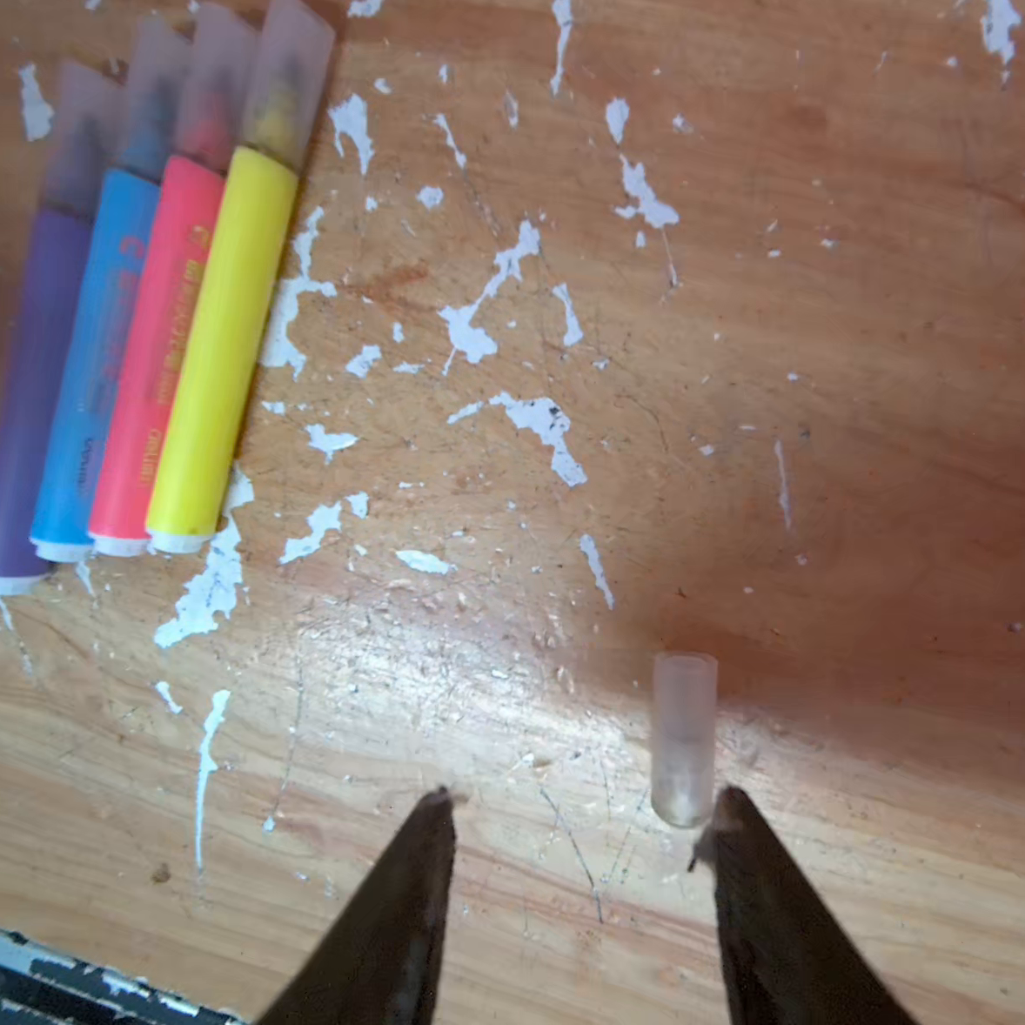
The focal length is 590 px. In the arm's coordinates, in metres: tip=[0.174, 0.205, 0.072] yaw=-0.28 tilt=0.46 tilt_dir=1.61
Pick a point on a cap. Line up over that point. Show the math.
Cap: at (292, 55)
Going straight down, the gripper lands at: (612, 685)
Error right in the picture ≈ -0.080 m
Error up in the picture ≈ 0.151 m
Picture right, in the arm's axes = (cos(yaw), sin(yaw)) = (cos(-0.28), sin(-0.28)) = (0.961, -0.276)
Picture up, in the arm's axes = (-sin(yaw), cos(yaw)) = (0.276, 0.961)
Move = error right × picture right + error up × picture up = -0.080 × (0.961, -0.276) + 0.151 × (0.276, 0.961) = (-0.035, 0.167) m
Target = tip + move = (0.174, 0.205) + (-0.035, 0.167) = (0.139, 0.372) m
Distance to move = √((-0.035)² + 0.167²) = 0.171 m
Lined up to begin with (within 0.02 m)? 0.171 ≥ 0.02, so no
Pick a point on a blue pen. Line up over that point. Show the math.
Blue pen: at (130, 192)
Going straight down, the gripper lands at: (612, 685)
Error right in the picture ≈ -0.123 m
Error up in the picture ≈ 0.120 m
Picture right, in the arm's axes = (cos(yaw), sin(yaw)) = (cos(-0.28), sin(-0.28)) = (0.961, -0.276)
Picture up, in the arm's axes = (-sin(yaw), cos(yaw)) = (0.276, 0.961)
Move = error right × picture right + error up × picture up = -0.123 × (0.961, -0.276) + 0.120 × (0.276, 0.961) = (-0.085, 0.149) m
Target = tip + move = (0.174, 0.205) + (-0.085, 0.149) = (0.089, 0.354) m
Distance to move = √((-0.085)² + 0.149²) = 0.172 m
Lined up to begin with (within 0.02 m)? 0.172 ≥ 0.02, so no
